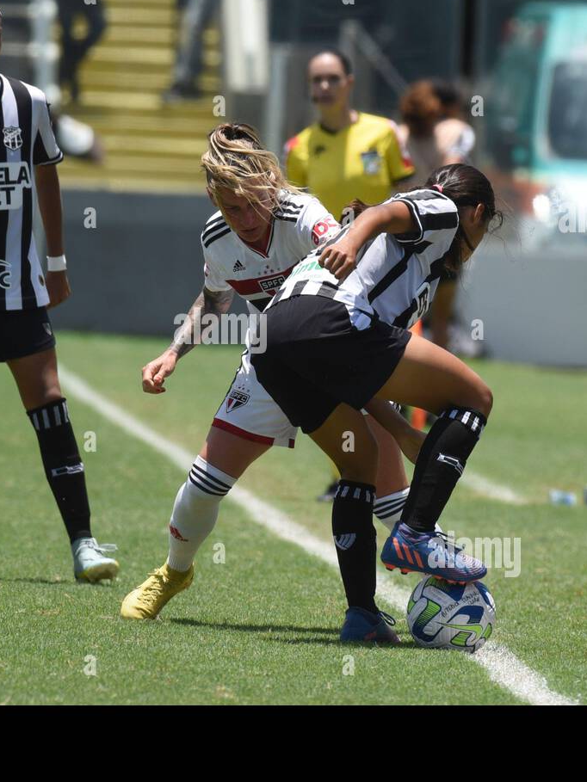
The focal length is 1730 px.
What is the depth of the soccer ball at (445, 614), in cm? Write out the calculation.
Edges: (406, 614), (495, 614)
True size ~ 28.6 cm
Apparent size = 495 - 406 = 89 px
Depth = focal length * true size / apparent size = 1730 * 28.6 / 89 = 555.9 cm
